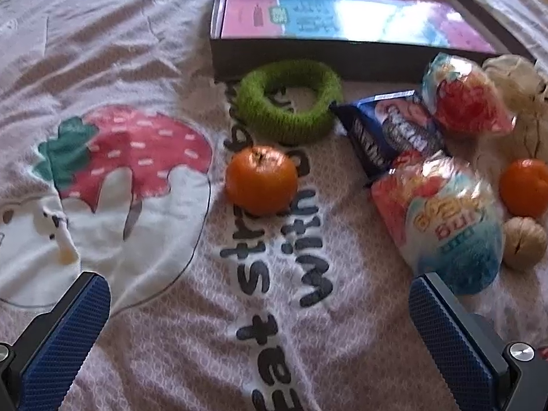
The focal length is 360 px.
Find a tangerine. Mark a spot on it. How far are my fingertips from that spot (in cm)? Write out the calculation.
Where the fingertips would meet: at (262, 265), depth ≈ 13.1 cm
Tangerine: at (260, 184), depth ≈ 17.9 cm
Ahead = object depth − fingertip depth = 17.9 − 13.1 = 4.8 cm
Right of the fingertips ≈ -0.1 cm
Down from the fingertips ≈ -2.9 cm
Distance = √(ahead² + right² + down²) = √(4.8² + (-0.1)² + (-2.9)²) = 5.6 cm
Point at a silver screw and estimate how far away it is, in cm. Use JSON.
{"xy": [521, 352], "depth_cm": 6.0}
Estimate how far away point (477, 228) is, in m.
0.131
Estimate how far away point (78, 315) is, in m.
0.085
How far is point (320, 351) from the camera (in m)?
0.143
